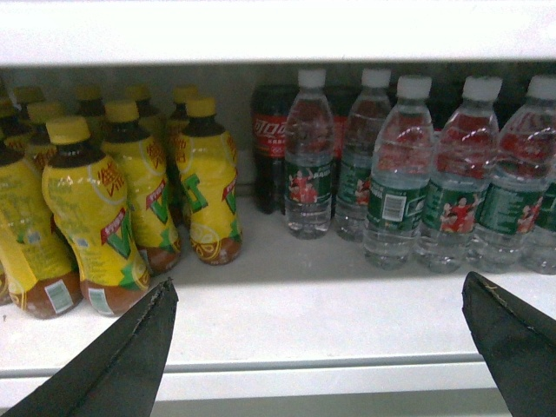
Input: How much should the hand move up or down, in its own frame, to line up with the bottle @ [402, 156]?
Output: down by 5.8 centimeters
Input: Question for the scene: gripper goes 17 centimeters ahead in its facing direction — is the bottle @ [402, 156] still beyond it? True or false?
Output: true
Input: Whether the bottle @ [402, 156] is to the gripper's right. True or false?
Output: true
